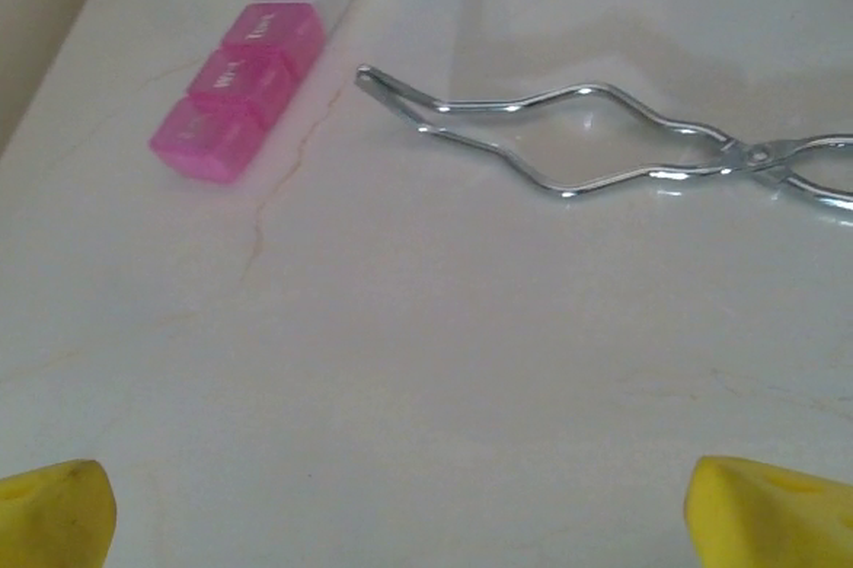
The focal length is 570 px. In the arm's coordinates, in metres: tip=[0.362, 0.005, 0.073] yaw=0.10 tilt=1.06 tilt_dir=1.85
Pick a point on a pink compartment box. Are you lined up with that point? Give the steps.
Pink compartment box: at (235, 104)
Going straight down, the gripper lands at: (471, 544)
Offset right in the image: about -0.082 m
Offset up in the image: about 0.169 m
Image right, in the arm's axes = (cos(yaw), sin(yaw)) = (cos(0.10), sin(0.10)) = (0.995, 0.100)
Image up, in the arm's axes = (-sin(yaw), cos(yaw)) = (-0.100, 0.995)
Move = offset right * image right + offset up * image up = -0.082 * (0.995, 0.100) + 0.169 * (-0.100, 0.995) = (-0.098, 0.160) m
Target = tip + move = (0.362, 0.005) + (-0.098, 0.160) = (0.264, 0.165) m
Distance to move = sqrt((-0.098)^2 + 0.160^2) = 0.188 m
Lined up (within 0.02 m)? 0.188 >= 0.02, so no
